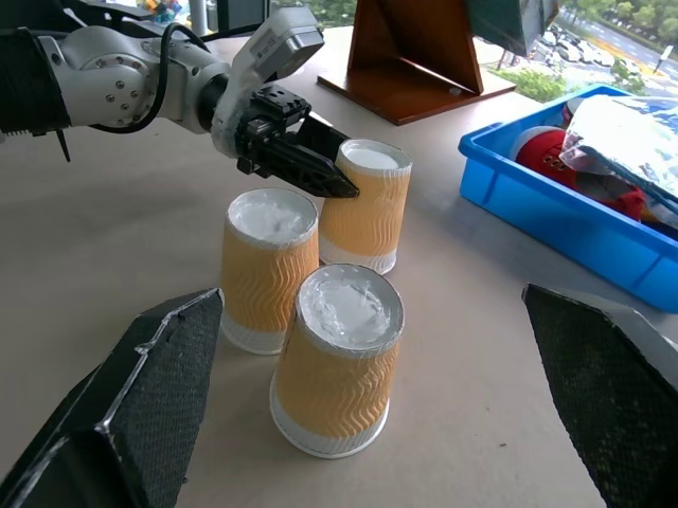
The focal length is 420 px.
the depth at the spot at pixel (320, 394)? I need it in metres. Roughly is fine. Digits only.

0.21

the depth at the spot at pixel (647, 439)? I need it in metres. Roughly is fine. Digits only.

0.06

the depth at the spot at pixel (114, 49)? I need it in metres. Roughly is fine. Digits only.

0.28

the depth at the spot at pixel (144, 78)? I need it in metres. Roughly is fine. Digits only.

0.29

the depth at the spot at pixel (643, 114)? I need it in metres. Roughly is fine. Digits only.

0.42

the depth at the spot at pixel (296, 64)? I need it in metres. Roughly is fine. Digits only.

0.29

